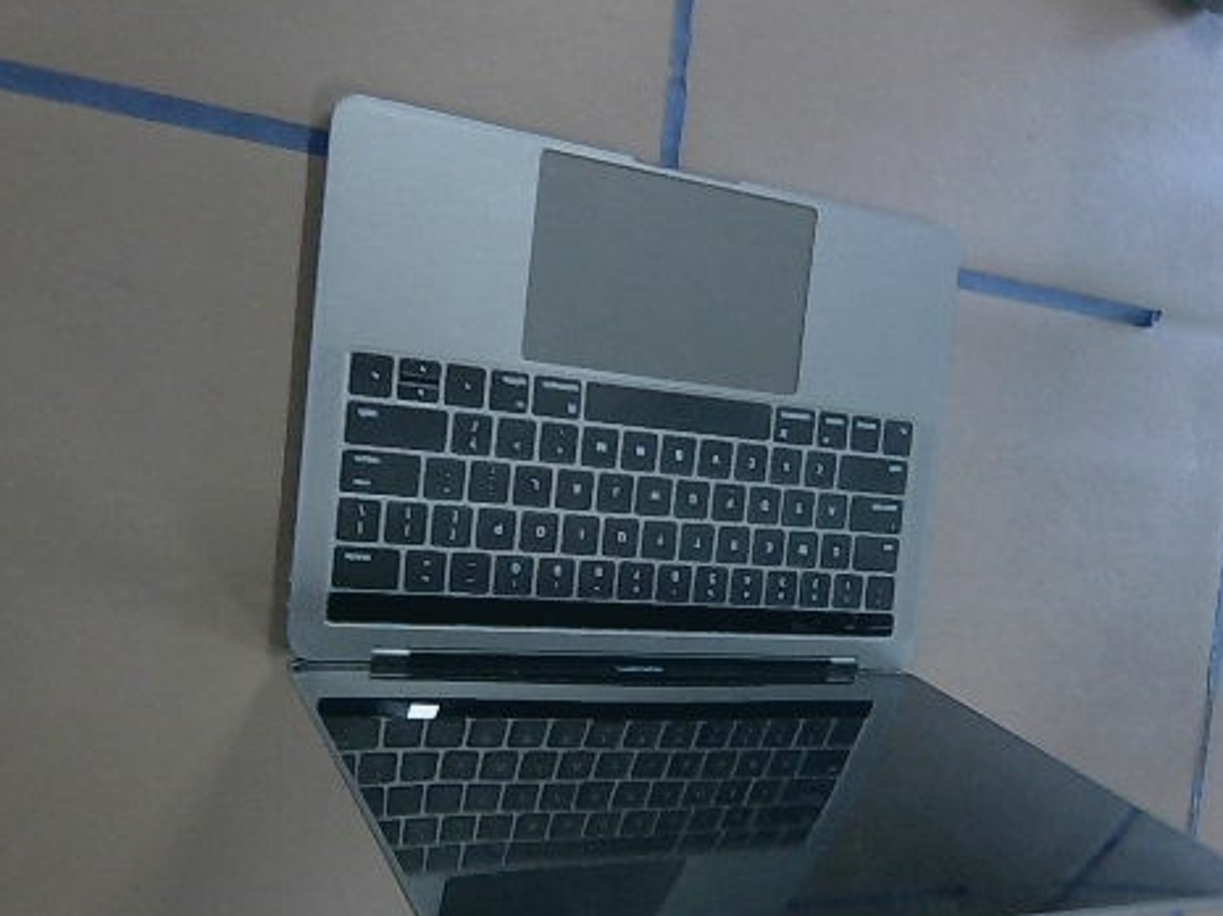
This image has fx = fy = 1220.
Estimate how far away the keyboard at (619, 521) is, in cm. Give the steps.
True span ≈ 10.1 cm
Edges: (609, 627), (632, 388)
Apparent span = √((632 − 609)² + (627 − 388)²) = 240 px
Depth = focal length × true span ÷ apparent span = 1220 × 10.1 ÷ 240 = 51.3 cm
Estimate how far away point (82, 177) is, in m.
0.422
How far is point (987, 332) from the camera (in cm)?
60.8
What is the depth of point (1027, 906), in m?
0.372
